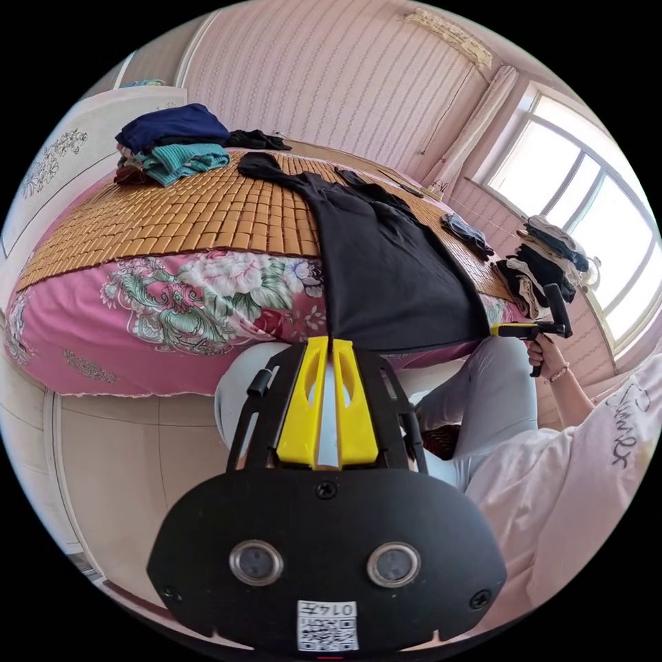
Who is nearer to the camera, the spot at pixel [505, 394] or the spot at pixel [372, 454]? The spot at pixel [372, 454].
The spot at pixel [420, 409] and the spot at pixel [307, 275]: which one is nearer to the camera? The spot at pixel [307, 275].
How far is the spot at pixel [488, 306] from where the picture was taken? 44.7 cm.
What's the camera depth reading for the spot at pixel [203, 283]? 19.6 cm.
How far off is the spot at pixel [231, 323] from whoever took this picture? 21.0 cm.
